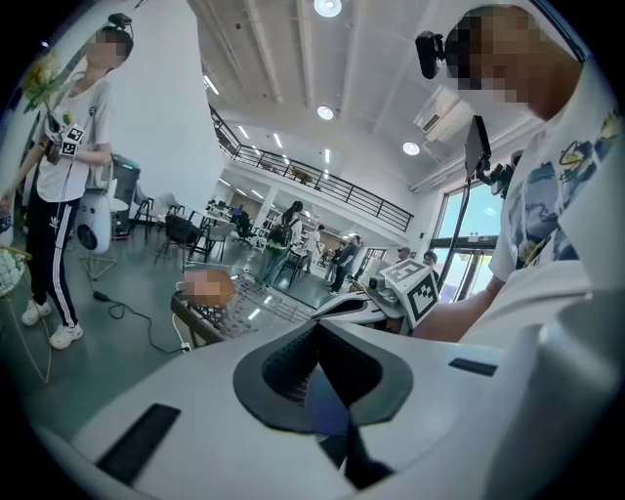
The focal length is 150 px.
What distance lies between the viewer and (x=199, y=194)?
310.8 centimetres

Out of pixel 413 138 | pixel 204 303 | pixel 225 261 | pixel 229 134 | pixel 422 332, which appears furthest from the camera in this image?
pixel 229 134

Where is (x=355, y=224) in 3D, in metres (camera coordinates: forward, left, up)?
(5.357, -1.534, 0.890)

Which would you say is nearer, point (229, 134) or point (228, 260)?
point (228, 260)

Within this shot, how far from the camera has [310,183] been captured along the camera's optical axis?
5558 millimetres

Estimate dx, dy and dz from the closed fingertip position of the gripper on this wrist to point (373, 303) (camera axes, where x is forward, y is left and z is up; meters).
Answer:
(0.107, -0.085, -0.035)

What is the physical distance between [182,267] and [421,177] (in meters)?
7.412

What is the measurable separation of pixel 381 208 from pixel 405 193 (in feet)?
4.275

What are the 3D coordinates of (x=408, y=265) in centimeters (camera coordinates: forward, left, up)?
(23.0, -16.2, -3.0)

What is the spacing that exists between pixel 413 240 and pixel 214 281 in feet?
18.336

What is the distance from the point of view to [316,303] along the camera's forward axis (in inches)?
118.42

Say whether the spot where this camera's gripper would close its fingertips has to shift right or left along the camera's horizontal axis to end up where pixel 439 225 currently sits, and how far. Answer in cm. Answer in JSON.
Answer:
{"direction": "right", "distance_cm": 394.7}

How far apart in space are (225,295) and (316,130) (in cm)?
629.1

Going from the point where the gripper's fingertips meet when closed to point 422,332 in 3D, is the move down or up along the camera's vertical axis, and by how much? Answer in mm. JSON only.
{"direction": "down", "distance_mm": 87}

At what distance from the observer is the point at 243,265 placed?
3020mm

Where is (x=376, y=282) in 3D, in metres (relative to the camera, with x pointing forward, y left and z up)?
(0.238, -0.105, -0.060)

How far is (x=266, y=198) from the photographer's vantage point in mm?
5234

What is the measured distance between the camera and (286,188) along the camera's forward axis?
17.053 ft

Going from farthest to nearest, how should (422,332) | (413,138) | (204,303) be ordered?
(413,138) → (204,303) → (422,332)

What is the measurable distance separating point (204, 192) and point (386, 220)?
19.602ft

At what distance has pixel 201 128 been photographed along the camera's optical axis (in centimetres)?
220.2

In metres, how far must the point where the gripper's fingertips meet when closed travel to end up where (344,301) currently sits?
0.145

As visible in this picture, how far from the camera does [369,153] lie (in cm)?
492.2

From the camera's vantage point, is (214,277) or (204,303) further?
(214,277)

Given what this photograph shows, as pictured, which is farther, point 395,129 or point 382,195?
point 382,195

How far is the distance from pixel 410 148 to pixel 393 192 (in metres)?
1.867

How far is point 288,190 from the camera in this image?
5202 millimetres
